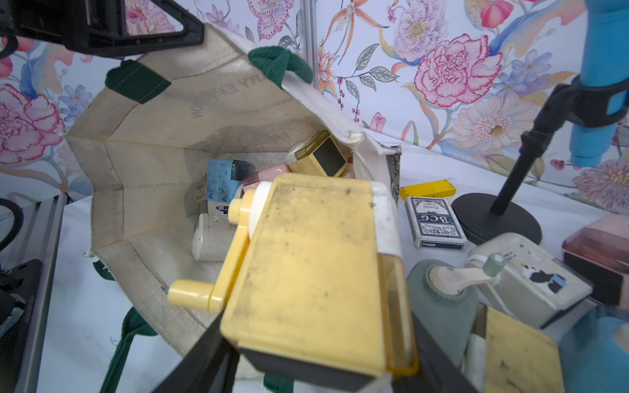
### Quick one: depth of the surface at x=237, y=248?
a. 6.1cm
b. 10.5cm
b.

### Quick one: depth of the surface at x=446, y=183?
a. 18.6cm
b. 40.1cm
b.

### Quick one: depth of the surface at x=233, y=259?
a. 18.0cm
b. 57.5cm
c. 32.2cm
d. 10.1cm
d.

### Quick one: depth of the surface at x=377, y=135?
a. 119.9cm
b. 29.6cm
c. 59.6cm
c.

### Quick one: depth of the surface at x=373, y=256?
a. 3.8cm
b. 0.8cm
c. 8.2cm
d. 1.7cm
c.

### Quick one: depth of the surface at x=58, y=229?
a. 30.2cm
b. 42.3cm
b.

